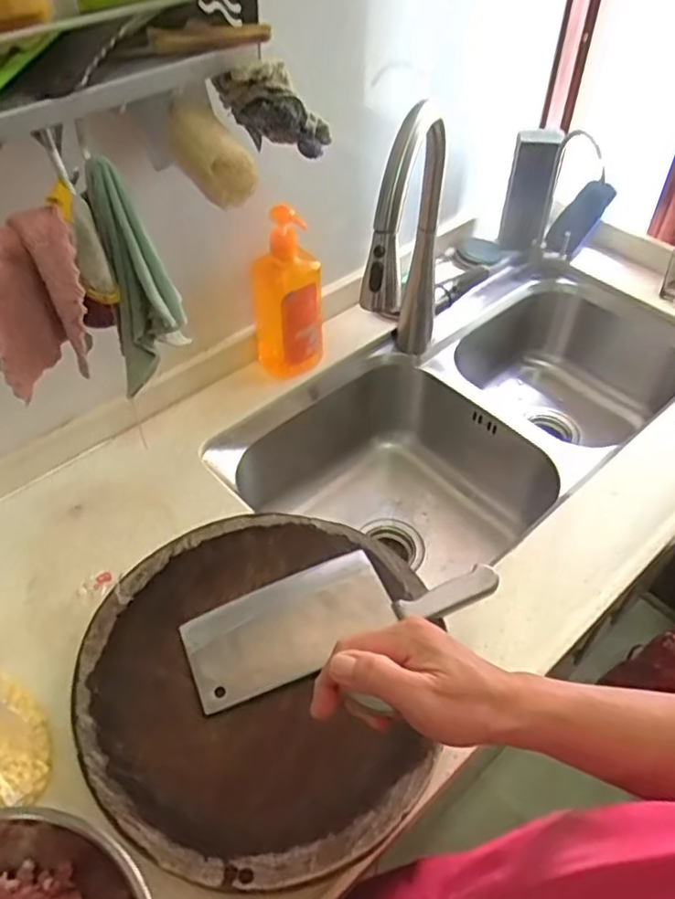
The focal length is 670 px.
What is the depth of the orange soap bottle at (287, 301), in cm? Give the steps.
Endpoints: (281, 203), (287, 379)
Physical span ~ 24.8 cm
Apparent span = sqrt((287 - 281)**2 + (379 - 203)**2) = 176 px
Depth = focal length * physical span / apparent span = 670 * 24.8 / 176 = 94.4 cm
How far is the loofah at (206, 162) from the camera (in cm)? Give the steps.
Endpoints: (169, 108), (249, 197)
Physical span ~ 11.0 cm
Apparent span = sqrt((249 - 169)**2 + (197 - 108)**2) = 120 px
Depth = focal length * physical span / apparent span = 670 * 11.0 / 120 = 61.4 cm
